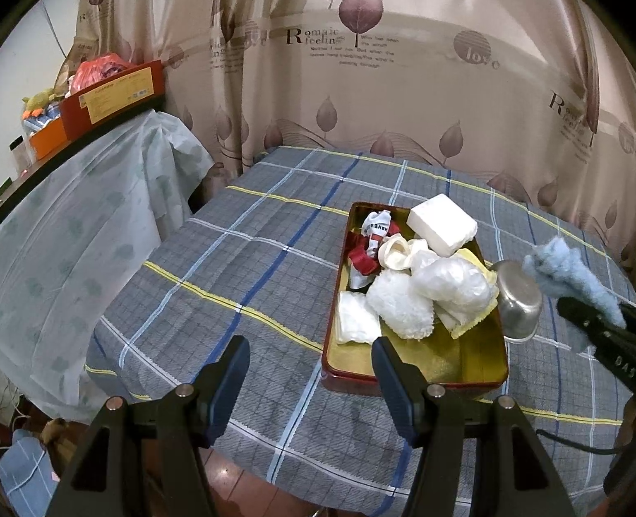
distance camera to the spot at (207, 276) - 307 millimeters.
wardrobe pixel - Not found.
the spot at (292, 219) depth - 387 millimeters.
the steel bowl distance to camera - 235 millimeters.
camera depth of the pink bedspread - Not in view.
